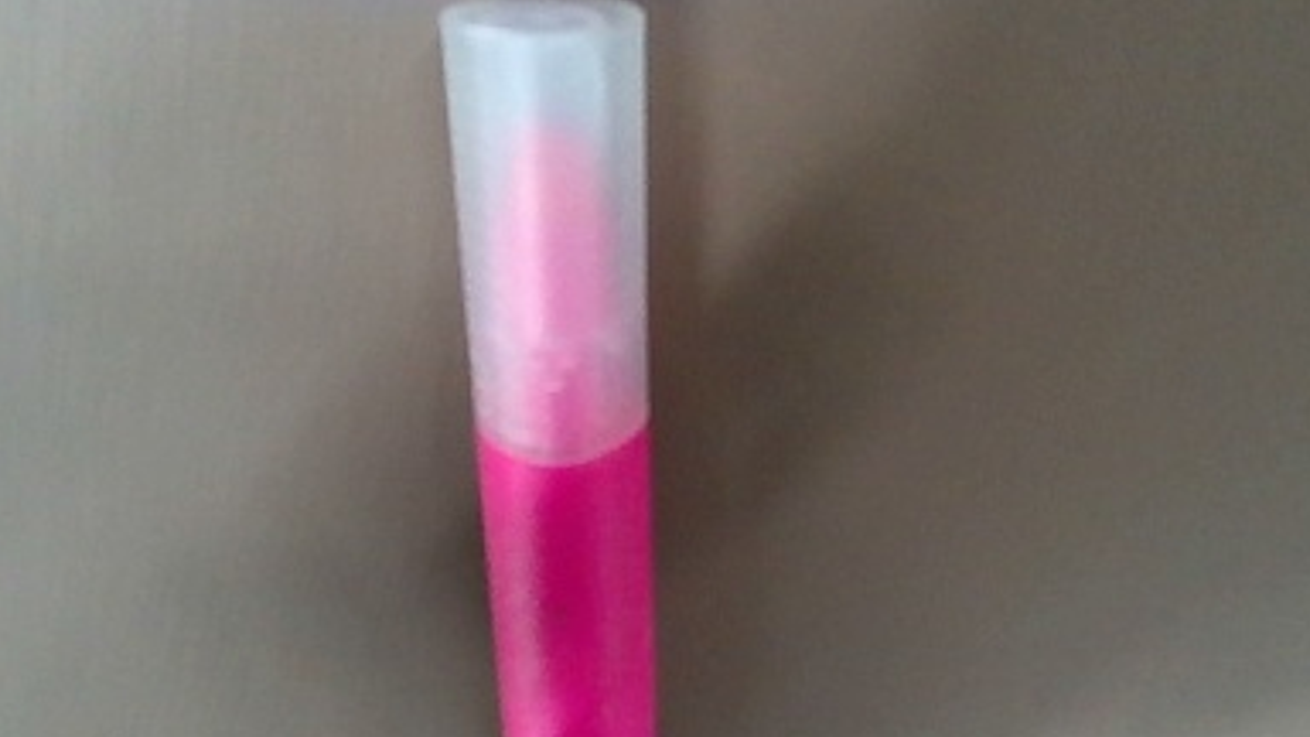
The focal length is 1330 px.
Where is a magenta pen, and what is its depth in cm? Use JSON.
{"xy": [544, 66], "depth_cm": 10.0}
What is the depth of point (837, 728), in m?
0.15
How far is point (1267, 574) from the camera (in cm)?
14.2
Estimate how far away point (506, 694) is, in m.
0.13
